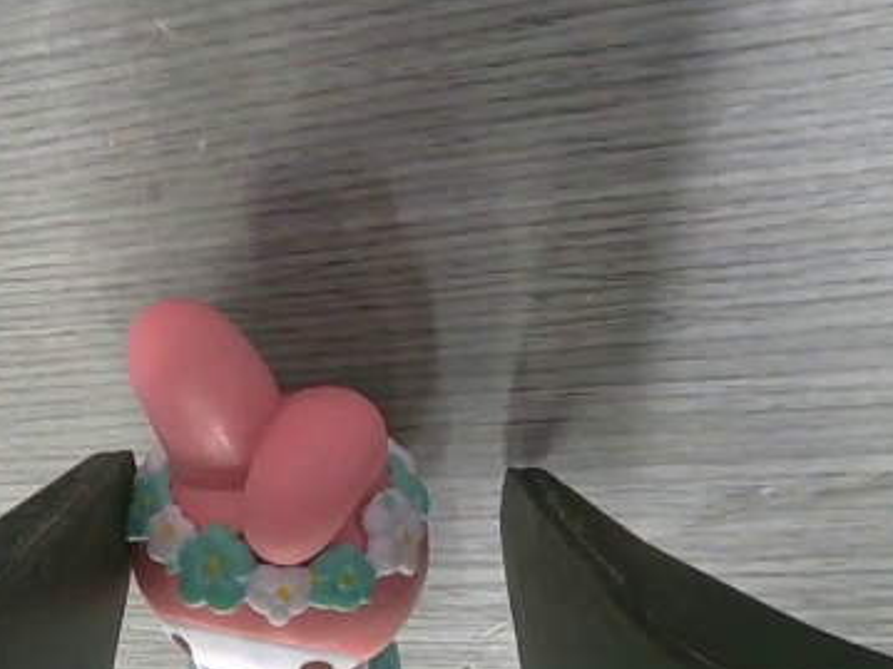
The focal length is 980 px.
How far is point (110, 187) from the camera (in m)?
0.140
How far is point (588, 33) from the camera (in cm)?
11.5
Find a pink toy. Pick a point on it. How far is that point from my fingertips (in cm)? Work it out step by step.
Where the fingertips would meet: at (314, 482), depth ~ 14.9 cm
Pink toy: at (274, 508), depth ~ 12.2 cm
Forward = object depth - fingertip depth = 12.2 - 14.9 = -2.7 cm
Right of the fingertips ~ -0.4 cm
Down from the fingertips ~ 0.0 cm
Straight-line distance = sqrt(forward**2 + right**2 + down**2) = sqrt((-2.7)**2 + (-0.4)**2 + 0.0**2) = 2.7 cm
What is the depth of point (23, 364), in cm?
16.3
